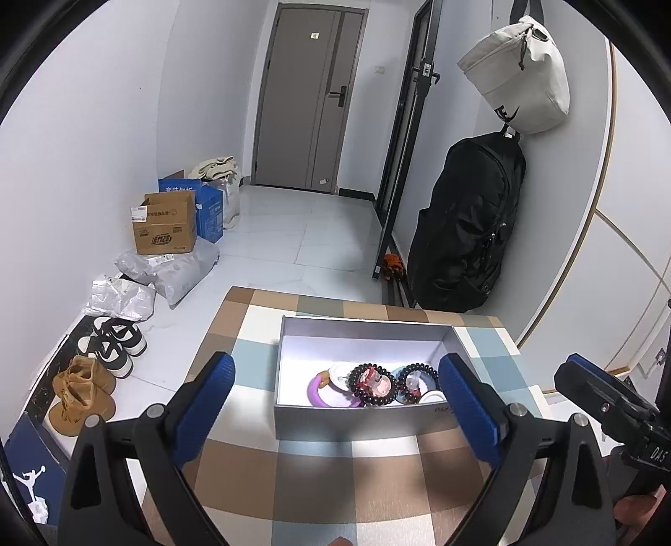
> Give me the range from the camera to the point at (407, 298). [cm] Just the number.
110.1
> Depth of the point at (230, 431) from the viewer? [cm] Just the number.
18.4
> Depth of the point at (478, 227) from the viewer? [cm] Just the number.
45.1
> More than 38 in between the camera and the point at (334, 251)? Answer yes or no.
yes
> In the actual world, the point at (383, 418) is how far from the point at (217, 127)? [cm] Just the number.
196.8
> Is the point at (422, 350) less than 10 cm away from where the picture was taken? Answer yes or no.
no
